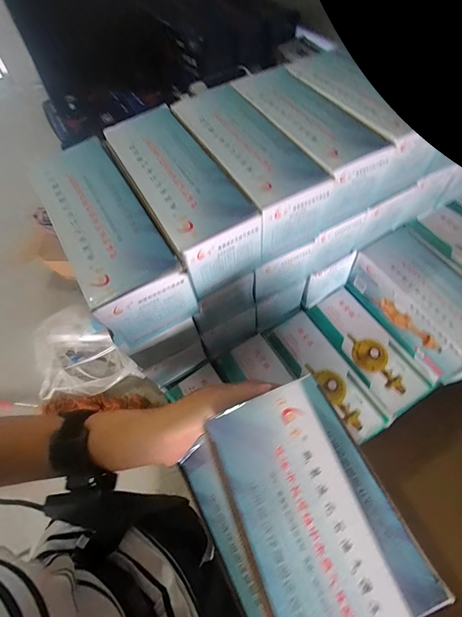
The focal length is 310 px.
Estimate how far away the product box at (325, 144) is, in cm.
35.1
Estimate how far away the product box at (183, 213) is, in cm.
31.6
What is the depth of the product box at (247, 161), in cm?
33.3
